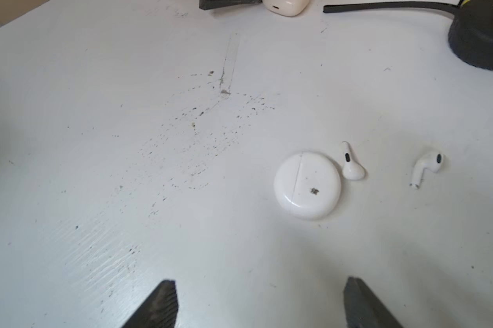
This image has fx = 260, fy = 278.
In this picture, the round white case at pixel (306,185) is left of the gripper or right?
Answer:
right
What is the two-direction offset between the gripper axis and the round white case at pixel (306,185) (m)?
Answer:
0.035 metres right / 0.023 metres down
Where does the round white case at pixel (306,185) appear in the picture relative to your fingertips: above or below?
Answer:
above
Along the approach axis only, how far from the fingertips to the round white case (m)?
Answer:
0.096 metres
